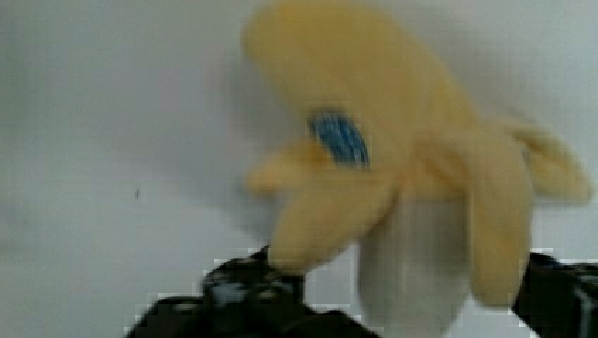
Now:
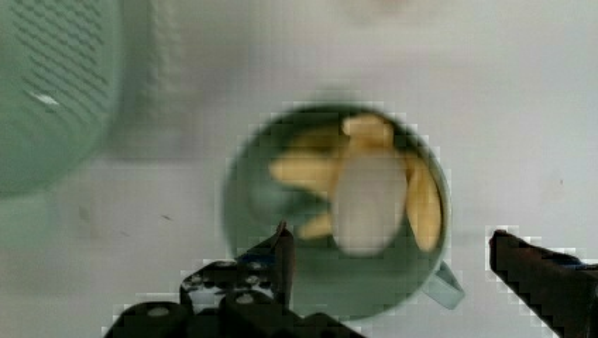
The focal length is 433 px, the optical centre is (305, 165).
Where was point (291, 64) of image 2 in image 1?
out of view
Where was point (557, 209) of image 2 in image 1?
out of view
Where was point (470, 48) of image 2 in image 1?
out of view
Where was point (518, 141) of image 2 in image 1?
out of view
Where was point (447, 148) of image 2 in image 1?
out of view
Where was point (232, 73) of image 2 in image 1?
out of view
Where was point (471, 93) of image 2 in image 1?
out of view
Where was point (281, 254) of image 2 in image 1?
on the gripper
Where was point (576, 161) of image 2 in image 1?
out of view
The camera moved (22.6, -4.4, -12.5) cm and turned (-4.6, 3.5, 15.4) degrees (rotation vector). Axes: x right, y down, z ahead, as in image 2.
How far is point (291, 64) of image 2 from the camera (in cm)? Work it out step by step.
In image 1: out of view, so can't triangulate
Depth ≈ 31.6 cm
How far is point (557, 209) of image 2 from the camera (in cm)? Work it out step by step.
In image 1: out of view, so can't triangulate
Depth ≈ 30.2 cm
